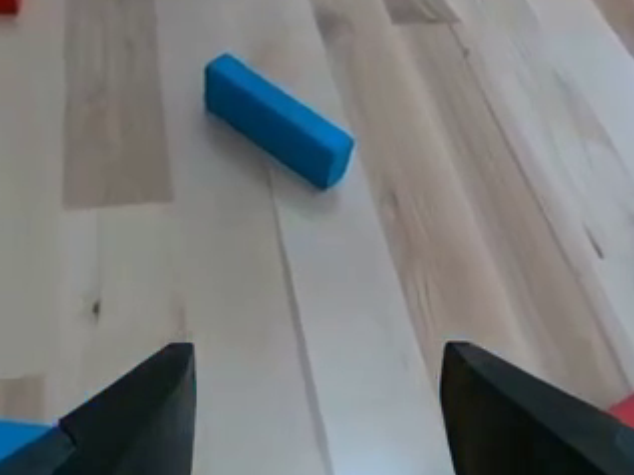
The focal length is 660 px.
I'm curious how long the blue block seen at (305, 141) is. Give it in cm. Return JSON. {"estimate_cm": 7.7}
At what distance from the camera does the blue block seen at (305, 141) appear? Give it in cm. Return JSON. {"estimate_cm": 27.9}
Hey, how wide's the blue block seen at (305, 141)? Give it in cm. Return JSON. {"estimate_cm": 2.6}
